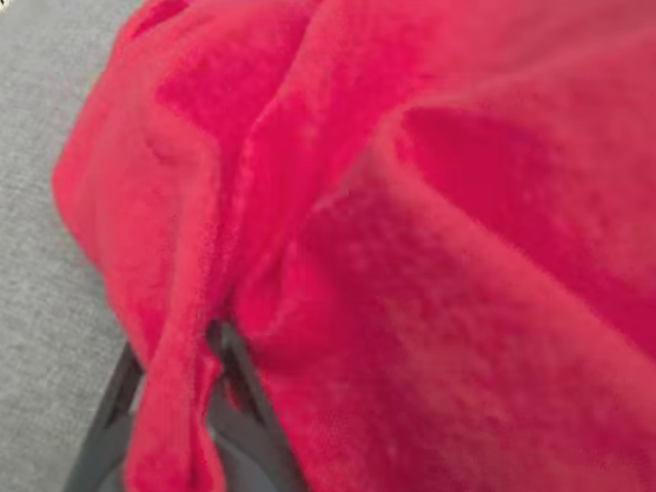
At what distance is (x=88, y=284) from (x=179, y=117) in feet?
0.142

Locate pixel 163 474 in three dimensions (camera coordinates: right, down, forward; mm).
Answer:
(-20, 29, 69)

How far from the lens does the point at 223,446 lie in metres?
0.074

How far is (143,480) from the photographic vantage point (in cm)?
6.7

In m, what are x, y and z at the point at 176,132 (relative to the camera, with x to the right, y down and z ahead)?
(-0.028, -0.021, 0.105)

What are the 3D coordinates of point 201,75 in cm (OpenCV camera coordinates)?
(-2.5, -3.4, 11.4)

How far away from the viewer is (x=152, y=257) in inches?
3.84

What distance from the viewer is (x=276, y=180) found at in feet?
0.362

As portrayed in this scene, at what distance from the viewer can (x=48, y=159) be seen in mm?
142

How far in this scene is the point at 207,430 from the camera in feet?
0.249

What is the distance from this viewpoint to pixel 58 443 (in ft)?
0.331

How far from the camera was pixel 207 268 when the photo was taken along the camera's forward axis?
9.4 centimetres

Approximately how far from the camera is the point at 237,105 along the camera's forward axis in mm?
114
